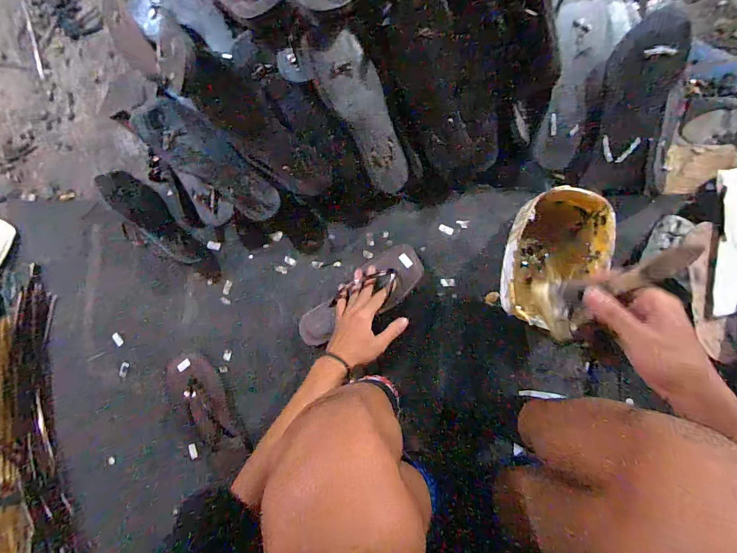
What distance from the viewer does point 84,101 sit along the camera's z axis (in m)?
0.71

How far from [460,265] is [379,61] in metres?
0.34

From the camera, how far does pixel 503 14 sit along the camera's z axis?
19.90 inches

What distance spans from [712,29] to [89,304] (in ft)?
3.89

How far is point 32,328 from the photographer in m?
0.69

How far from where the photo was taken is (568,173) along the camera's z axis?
58.9cm

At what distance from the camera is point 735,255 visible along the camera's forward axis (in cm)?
60.7

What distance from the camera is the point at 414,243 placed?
2.054 feet

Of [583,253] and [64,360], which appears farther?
[64,360]

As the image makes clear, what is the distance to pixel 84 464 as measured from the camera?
0.65 metres

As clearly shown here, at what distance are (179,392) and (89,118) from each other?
0.57 meters

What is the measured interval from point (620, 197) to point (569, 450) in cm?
39.7

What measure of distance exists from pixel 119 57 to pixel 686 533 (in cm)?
108.8

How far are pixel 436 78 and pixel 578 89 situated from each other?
217 mm

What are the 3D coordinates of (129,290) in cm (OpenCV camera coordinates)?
(-45.5, 2.5, 67.8)

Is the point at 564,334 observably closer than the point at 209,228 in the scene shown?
Yes

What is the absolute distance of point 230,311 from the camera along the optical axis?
0.66m

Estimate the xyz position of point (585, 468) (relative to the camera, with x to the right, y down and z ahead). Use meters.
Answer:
(0.241, 0.214, 0.413)

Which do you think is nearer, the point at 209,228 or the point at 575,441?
the point at 575,441

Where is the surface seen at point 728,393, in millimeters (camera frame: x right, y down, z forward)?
(309, 100, 321)

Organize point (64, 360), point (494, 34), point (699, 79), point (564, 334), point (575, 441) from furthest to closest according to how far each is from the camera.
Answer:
point (64, 360) > point (699, 79) > point (494, 34) > point (575, 441) > point (564, 334)

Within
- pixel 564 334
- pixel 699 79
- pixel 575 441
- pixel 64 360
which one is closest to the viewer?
pixel 564 334

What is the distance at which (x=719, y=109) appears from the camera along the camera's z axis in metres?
0.60
